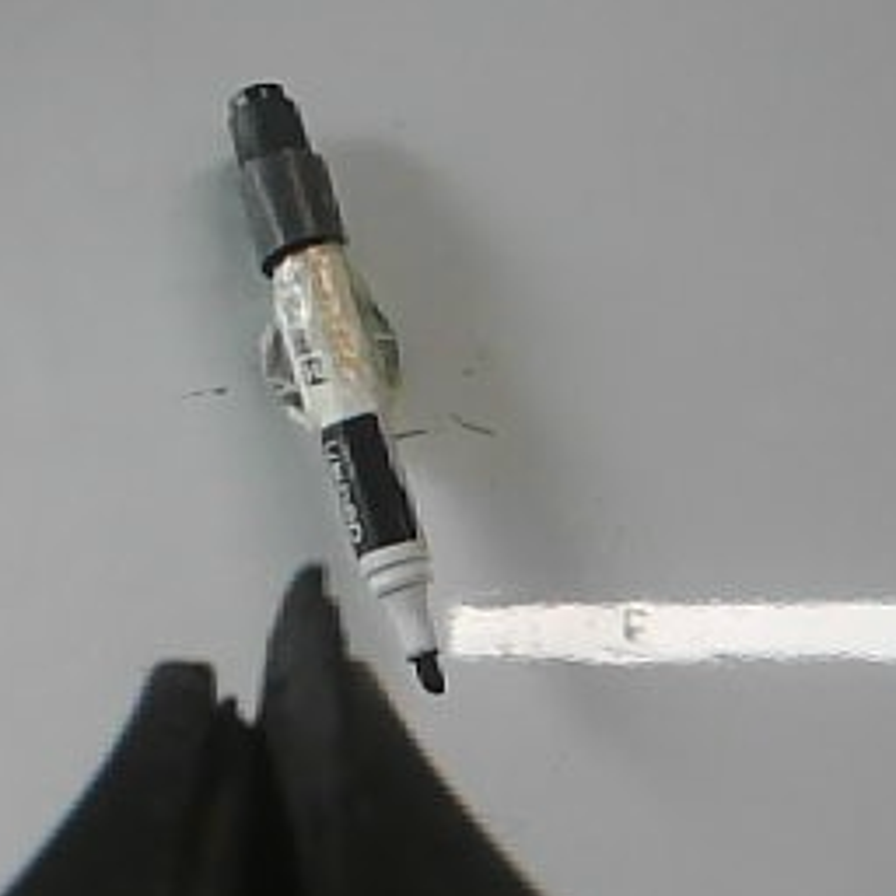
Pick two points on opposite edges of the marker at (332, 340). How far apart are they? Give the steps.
Actual size ~ 13.6 cm
Endpoints: (255, 85), (438, 691)
Size in pixels = sqrt((438 - 255)**2 + (691 - 85)**2) = 633 px
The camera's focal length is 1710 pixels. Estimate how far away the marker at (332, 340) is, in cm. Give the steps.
Distance from the camera = focal length * actual size / size in pixels = 1710 * 13.6 / 633 = 36.7 cm
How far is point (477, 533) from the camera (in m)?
0.377
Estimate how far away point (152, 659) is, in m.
0.374
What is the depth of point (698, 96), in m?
0.396
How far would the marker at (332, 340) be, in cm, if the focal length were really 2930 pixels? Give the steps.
Distance from the camera = focal length * actual size / size in pixels = 2930 * 13.6 / 633 = 63.0 cm
